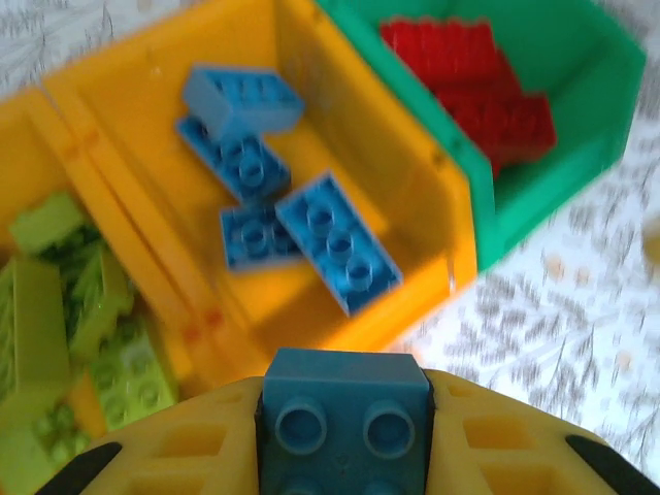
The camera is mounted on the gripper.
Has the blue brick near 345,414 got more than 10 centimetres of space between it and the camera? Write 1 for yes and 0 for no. 0
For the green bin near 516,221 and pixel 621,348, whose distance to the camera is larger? Pixel 621,348
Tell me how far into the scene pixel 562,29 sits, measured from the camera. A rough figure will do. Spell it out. Twenty-two centimetres
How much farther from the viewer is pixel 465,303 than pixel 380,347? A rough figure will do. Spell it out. Four centimetres
